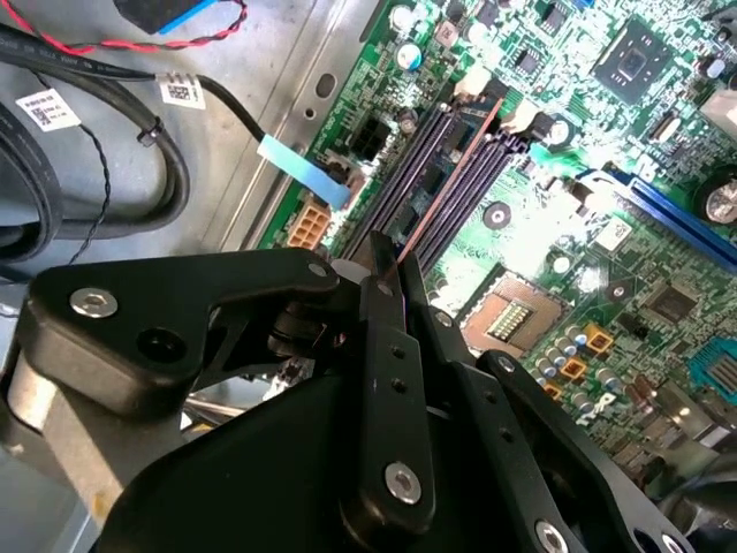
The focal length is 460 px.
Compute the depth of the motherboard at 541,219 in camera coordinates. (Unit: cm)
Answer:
Close to 19.3 cm.
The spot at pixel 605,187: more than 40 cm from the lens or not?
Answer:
no
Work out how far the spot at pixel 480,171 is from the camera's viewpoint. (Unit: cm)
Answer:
17.5 cm, roughly.
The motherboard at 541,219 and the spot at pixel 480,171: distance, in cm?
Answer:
About 3.9 cm, straight-line.
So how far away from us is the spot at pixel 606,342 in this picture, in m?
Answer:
0.220 m.
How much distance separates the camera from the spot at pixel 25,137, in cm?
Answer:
Somewhere near 14.6 cm.
